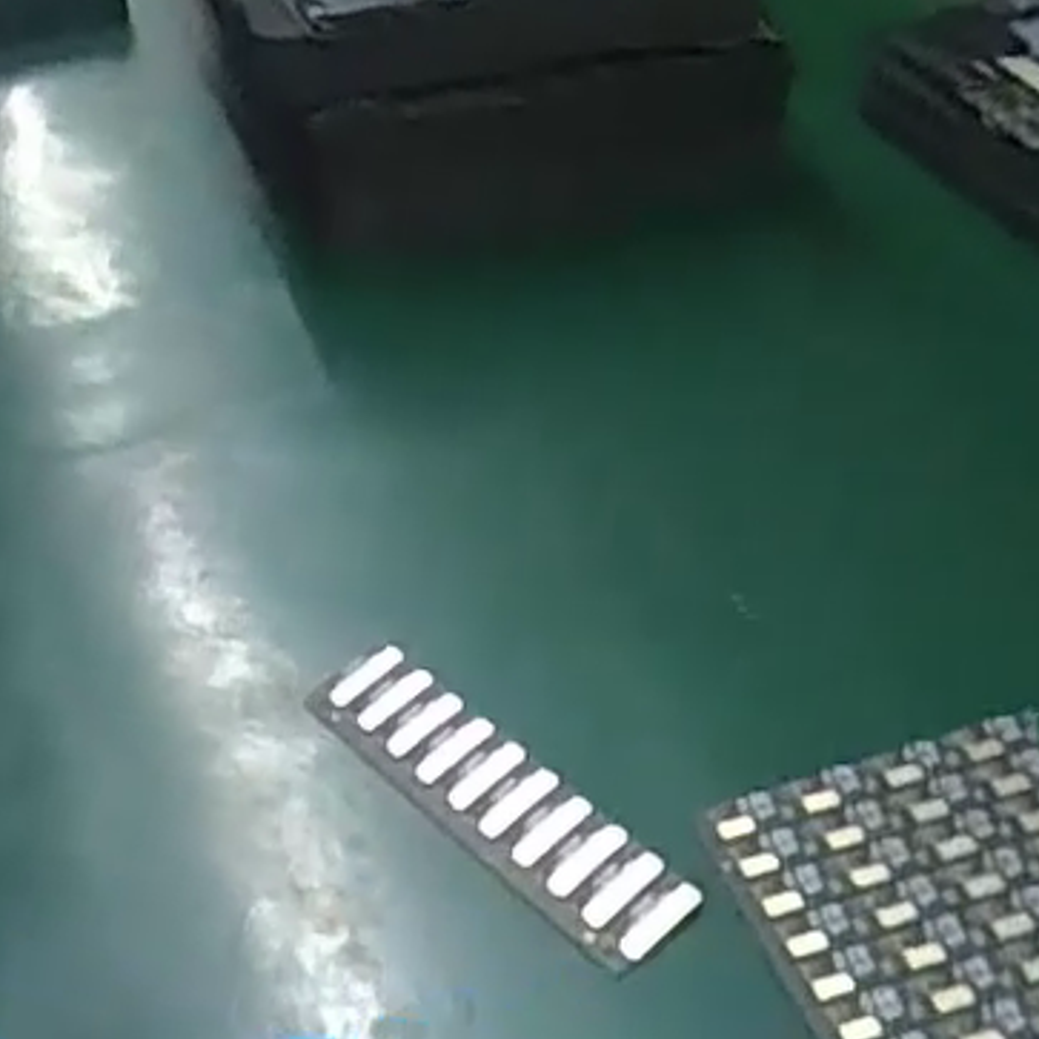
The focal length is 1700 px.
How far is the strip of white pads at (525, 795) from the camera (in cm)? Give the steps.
Endpoints: (342, 670), (670, 940)
Actual span ≈ 9.1 cm
Apparent span = √((670 - 342)² + (940 - 670)²) = 425 px
Depth = focal length × actual span / apparent span = 1700 × 9.1 / 425 = 36.4 cm
